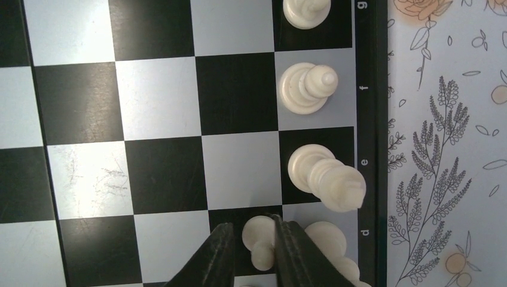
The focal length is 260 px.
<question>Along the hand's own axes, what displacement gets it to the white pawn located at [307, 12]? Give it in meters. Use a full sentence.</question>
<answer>The move is 0.016 m to the right, 0.075 m up and 0.032 m forward.</answer>
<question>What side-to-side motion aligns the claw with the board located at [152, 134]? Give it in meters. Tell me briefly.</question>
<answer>Probably 0.045 m to the left.</answer>
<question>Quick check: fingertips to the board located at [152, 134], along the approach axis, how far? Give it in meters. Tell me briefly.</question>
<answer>About 0.024 m.</answer>
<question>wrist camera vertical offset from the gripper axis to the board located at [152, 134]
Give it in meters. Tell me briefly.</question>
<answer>Shift 0.031 m up to line up.</answer>
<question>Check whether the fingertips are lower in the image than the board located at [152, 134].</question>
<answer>Yes.</answer>
